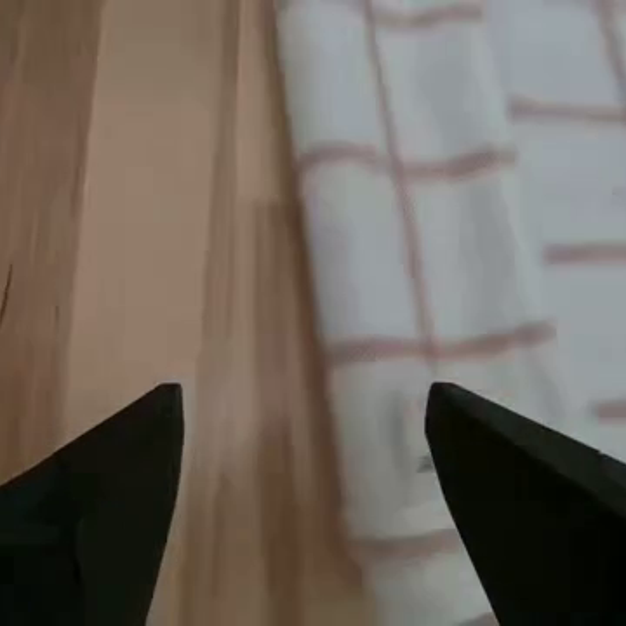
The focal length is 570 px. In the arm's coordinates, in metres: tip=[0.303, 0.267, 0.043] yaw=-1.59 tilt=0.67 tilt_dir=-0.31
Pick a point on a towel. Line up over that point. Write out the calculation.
Towel: pixel (543, 226)
Where the gripper would land: (263, 430)
Error right in the picture ≈ 0.099 m
Error up in the picture ≈ 0.070 m
Picture right, in the arm's axes = (cos(yaw), sin(yaw)) = (cos(-1.59), sin(-1.59)) = (-0.019, -1.000)
Picture up, in the arm's axes = (-sin(yaw), cos(yaw)) = (1.000, -0.019)
Move = error right × picture right + error up × picture up = 0.099 × (-0.019, -1.000) + 0.070 × (1.000, -0.019) = (0.068, -0.100) m
Target = tip + move = (0.303, 0.267) + (0.068, -0.100) = (0.371, 0.167) m
Length of the move = √(0.068² + (-0.100)²) = 0.121 m
Lined up before the move (within 0.02 m)? 0.121 ≥ 0.02, so no
